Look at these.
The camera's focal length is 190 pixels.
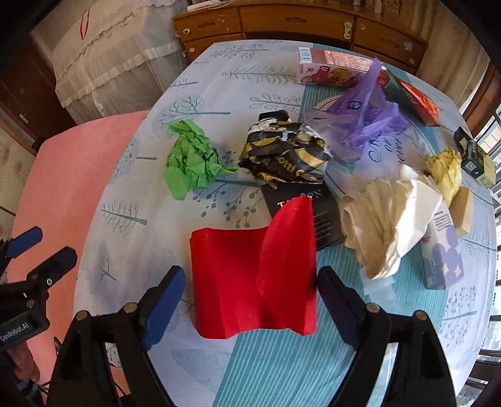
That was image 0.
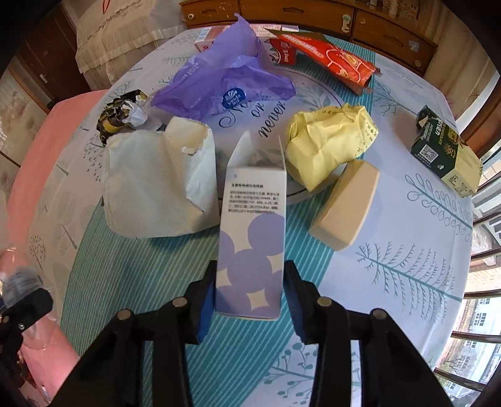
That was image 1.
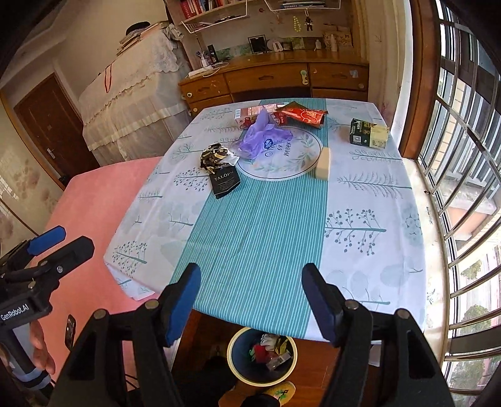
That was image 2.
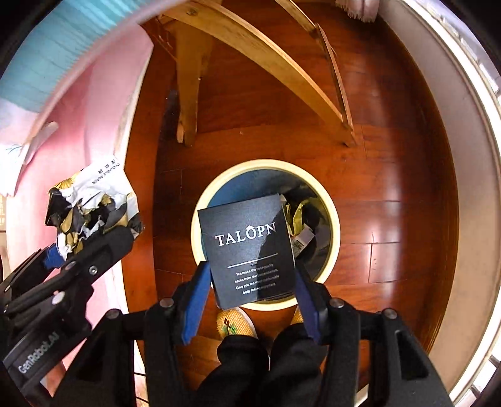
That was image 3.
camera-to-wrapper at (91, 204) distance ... 9.9 inches
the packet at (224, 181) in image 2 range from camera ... 15.1 inches
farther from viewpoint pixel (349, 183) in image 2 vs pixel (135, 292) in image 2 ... pixel (135, 292) in image 2
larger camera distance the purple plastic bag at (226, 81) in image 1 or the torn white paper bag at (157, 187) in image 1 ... the purple plastic bag
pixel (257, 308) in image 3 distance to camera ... 11.0 inches
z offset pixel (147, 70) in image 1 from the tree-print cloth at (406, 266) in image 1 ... 5.1 inches
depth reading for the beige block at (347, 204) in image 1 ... 3.8 inches
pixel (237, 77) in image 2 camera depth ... 36.0 inches
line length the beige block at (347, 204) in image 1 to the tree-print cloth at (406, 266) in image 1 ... 3.6 inches
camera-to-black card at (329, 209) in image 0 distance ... 6.3 inches
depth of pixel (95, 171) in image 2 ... 40.7 inches
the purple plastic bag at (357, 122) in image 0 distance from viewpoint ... 5.2 inches
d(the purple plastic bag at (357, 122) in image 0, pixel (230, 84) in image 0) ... 8.4 inches
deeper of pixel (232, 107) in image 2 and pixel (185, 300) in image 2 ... pixel (232, 107) in image 2
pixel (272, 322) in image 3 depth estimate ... 20.6 inches
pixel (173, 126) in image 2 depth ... 47.9 inches
